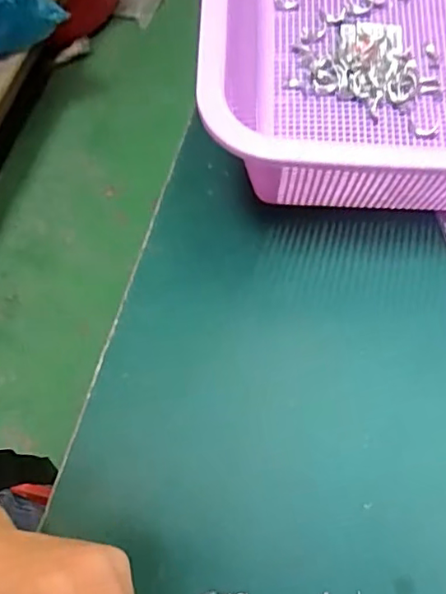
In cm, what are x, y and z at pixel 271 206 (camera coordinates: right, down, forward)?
(3.0, -4.9, 34.2)

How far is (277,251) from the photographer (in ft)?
1.092

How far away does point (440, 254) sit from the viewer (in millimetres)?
334

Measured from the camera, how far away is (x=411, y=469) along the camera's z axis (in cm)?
27.2

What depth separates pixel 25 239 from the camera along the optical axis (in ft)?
3.927

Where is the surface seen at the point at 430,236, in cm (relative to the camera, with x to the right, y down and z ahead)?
(12.6, -3.3, 33.8)

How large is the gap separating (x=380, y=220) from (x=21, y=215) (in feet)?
3.321

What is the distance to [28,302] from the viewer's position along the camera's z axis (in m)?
1.149

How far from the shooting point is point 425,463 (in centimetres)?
27.3

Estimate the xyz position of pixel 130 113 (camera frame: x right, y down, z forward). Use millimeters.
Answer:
(-192, -373, 1305)

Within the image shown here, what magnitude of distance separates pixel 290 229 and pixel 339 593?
204 mm

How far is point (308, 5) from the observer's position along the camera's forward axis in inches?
16.26

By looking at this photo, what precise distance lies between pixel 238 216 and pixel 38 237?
3.093 feet

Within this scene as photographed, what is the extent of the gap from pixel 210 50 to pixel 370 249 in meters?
0.135

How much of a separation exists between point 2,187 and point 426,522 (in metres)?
1.129

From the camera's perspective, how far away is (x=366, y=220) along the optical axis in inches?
13.44

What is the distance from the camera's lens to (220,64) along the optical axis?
0.287 m
